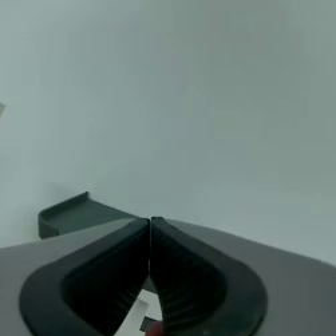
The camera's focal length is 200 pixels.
> Check whether the distance from the camera to the holder at (74, 214) exceeds 50 centimeters. (Y/N)
N.
> I need the depth offset of the surface at (51, 153) relative to the surface at (154, 95), please. [centimeters] Answer in a sentence.
It's 5.1 centimeters farther away.
> What depth does the camera see the surface at (274, 164) at in centimeters? Tell me briefly.
Looks like 21.9 centimeters.
> Can you estimate how far the surface at (274, 164) is from the holder at (74, 214) in centimeters? Answer in a sentence.
My estimate is 23.2 centimeters.
> Need depth of the surface at (11, 62) from the camera. [centimeters] Answer in a sentence.
That's 28.4 centimeters.
